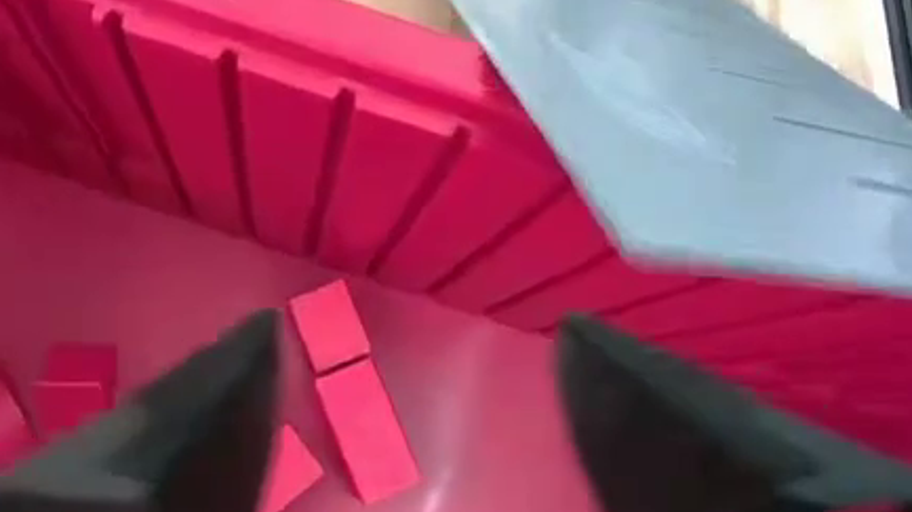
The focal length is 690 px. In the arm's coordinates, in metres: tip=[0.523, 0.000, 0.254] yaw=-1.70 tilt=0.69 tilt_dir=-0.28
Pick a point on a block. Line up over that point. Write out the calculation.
Block: pixel (354, 397)
Going straight down, the gripper lands at: (321, 418)
Error right in the image ≈ 0.015 m
Error up in the image ≈ 0.010 m
Image right, in the arm's axes = (cos(yaw), sin(yaw)) = (cos(-1.70), sin(-1.70)) = (-0.129, -0.992)
Image up, in the arm's axes = (-sin(yaw), cos(yaw)) = (0.992, -0.129)
Move = error right * image right + error up * image up = 0.015 * (-0.129, -0.992) + 0.010 * (0.992, -0.129) = (0.008, -0.016) m
Target = tip + move = (0.523, 0.000) + (0.008, -0.016) = (0.531, -0.016) m
Length of the move = sqrt(0.008^2 + (-0.016)^2) = 0.018 m
Lined up before the move (within 0.02 m)? 0.018 < 0.02, so yes
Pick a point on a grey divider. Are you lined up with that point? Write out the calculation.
Grey divider: pixel (746, 169)
Going straight down, the gripper lands at: (321, 418)
Error right in the image ≈ 0.087 m
Error up in the image ≈ 0.047 m
Image right, in the arm's axes = (cos(yaw), sin(yaw)) = (cos(-1.70), sin(-1.70)) = (-0.129, -0.992)
Image up, in the arm's axes = (-sin(yaw), cos(yaw)) = (0.992, -0.129)
Move = error right * image right + error up * image up = 0.087 * (-0.129, -0.992) + 0.047 * (0.992, -0.129) = (0.035, -0.092) m
Target = tip + move = (0.523, 0.000) + (0.035, -0.092) = (0.558, -0.092) m
Length of the move = sqrt(0.035^2 + (-0.092)^2) = 0.098 m
Lined up (within 0.02 m)? 0.098 >= 0.02, so no
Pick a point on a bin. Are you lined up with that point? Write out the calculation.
Bin: pixel (45, 133)
Going straight down, the gripper lands at: (321, 418)
Error right in the image ≈ -0.122 m
Error up in the image ≈ 0.111 m
Image right, in the arm's axes = (cos(yaw), sin(yaw)) = (cos(-1.70), sin(-1.70)) = (-0.129, -0.992)
Image up, in the arm's axes = (-sin(yaw), cos(yaw)) = (0.992, -0.129)
Move = error right * image right + error up * image up = -0.122 * (-0.129, -0.992) + 0.111 * (0.992, -0.129) = (0.126, 0.107) m
Target = tip + move = (0.523, 0.000) + (0.126, 0.107) = (0.649, 0.107) m
Length of the move = sqrt(0.126^2 + 0.107^2) = 0.165 m
Lined up (within 0.02 m)? 0.165 >= 0.02, so no
